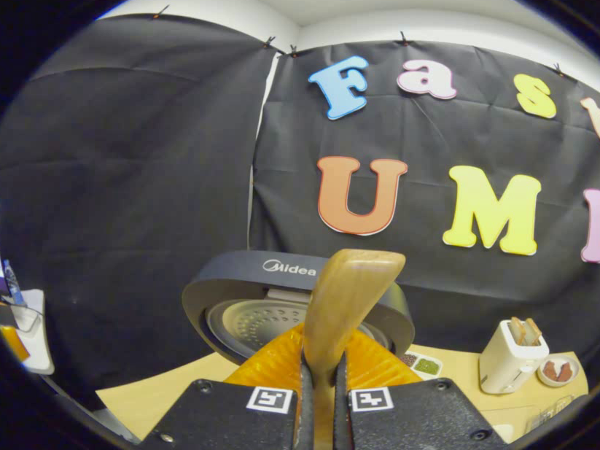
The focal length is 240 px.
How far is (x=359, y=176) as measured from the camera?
754mm

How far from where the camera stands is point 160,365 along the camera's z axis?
828 millimetres

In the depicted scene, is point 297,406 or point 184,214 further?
point 184,214

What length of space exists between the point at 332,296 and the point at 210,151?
2.851 feet

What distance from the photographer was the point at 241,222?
799 millimetres

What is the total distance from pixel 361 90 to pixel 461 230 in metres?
0.686

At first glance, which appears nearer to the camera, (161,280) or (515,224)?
(515,224)

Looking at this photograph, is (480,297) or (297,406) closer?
(297,406)

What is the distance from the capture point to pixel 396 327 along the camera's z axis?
0.146 meters

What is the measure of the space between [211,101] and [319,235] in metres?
0.760

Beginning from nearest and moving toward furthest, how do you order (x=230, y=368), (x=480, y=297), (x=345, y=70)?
(x=230, y=368), (x=480, y=297), (x=345, y=70)

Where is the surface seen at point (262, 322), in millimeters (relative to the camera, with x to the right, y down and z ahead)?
(-39, 111, 214)

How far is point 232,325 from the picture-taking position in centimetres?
22.5

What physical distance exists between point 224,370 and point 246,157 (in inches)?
30.05

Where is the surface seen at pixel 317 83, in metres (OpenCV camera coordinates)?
(0.055, -0.637, 0.763)

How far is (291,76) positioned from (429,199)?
766 mm

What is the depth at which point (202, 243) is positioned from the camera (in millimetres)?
808

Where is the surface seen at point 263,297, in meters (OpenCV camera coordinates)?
(-0.025, 0.055, 0.151)

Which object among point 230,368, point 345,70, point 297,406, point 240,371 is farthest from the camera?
point 345,70

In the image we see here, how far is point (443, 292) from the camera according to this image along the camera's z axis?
62.3 cm

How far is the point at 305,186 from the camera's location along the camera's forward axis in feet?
2.614

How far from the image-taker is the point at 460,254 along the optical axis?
61.6 cm

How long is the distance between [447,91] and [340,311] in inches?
37.90
